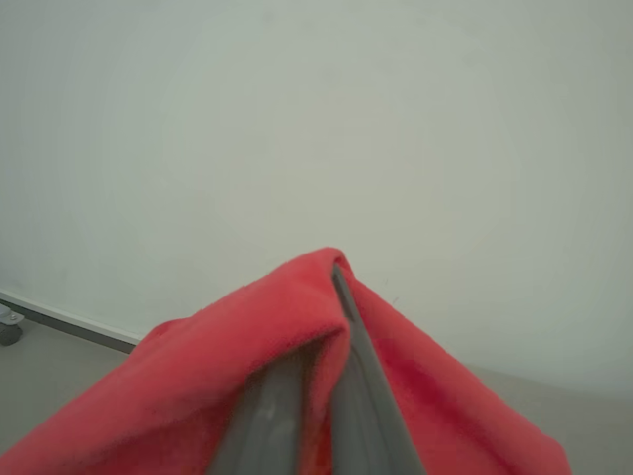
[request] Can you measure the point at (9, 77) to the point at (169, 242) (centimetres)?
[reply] 49.0
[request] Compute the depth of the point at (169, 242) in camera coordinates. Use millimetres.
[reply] 699
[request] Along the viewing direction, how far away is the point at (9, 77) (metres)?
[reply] 0.693
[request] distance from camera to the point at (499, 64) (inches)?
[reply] 18.7
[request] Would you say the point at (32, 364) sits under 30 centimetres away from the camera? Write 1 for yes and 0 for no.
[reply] 0
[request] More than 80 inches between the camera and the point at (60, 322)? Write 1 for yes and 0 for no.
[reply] 0
